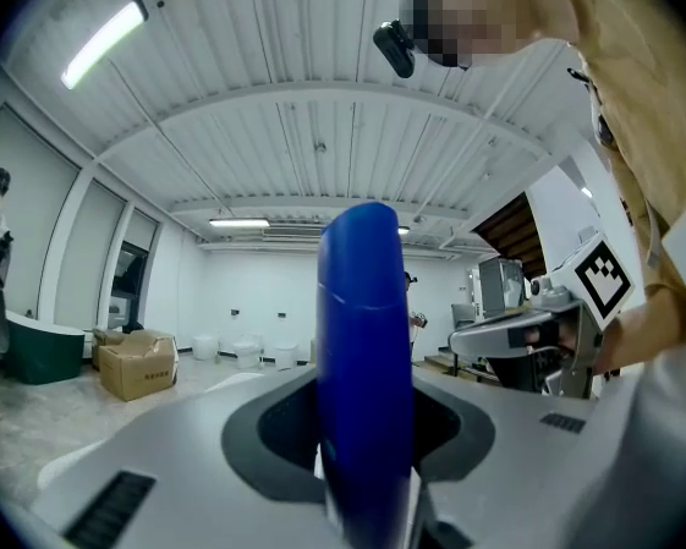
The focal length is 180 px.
Of the two, the surface at (433, 202) and the surface at (495, 203), which one is farther back? Answer: The surface at (433, 202).
Depth ordering question: the surface at (295, 301) in front of the surface at (451, 203) relative to the camera? Return a boolean. Answer: False
How far does the camera sit from the surface at (428, 296)? A rough figure will do. Answer: 14 feet.
What's the z-distance of the surface at (232, 290) from the camera? A rough figure will do. Answer: 13 feet.
